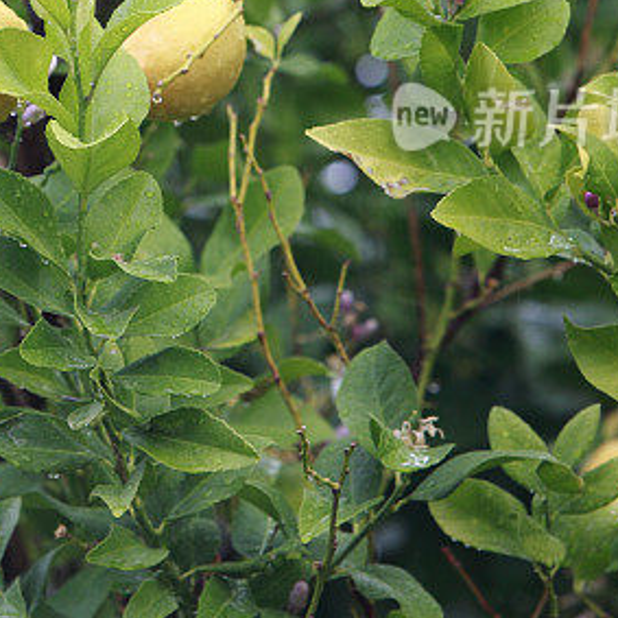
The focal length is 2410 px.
Measured from the camera, the green leaf located at (398, 160) is 103.6 cm away.
The green leaf located at (398, 160) and the spot at (140, 241) sit about 12.9 cm from each other.
Measured from the camera, the spot at (121, 269) is 97.0 cm away.
The depth of the spot at (64, 20) is 95.0 cm.
From the viewpoint of this photo, the spot at (527, 533) is 106.6 cm away.
The camera is separated from the spot at (140, 241) by 98.3 cm.
